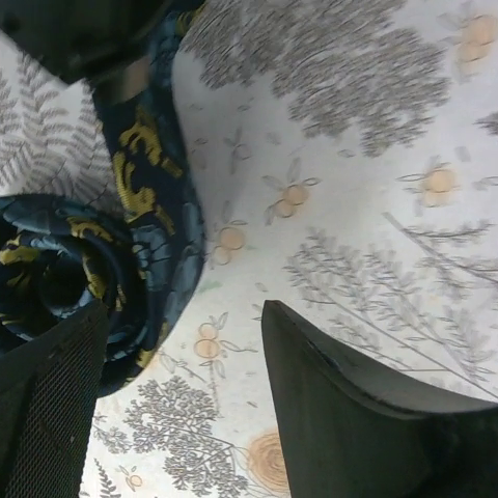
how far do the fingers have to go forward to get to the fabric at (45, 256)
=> 2.1in or so.
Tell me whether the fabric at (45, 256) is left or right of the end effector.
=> Left, I think.
